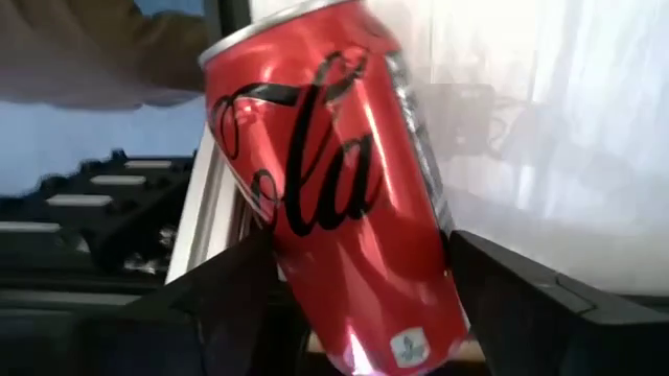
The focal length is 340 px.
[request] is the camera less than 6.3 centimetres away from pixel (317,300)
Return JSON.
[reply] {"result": false}
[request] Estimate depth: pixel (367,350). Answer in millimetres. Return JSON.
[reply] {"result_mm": 103}
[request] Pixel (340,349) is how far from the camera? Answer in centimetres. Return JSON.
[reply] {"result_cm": 10.6}
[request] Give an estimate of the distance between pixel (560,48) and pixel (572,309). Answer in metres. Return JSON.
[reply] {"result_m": 0.113}
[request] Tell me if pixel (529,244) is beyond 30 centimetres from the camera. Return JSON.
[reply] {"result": false}
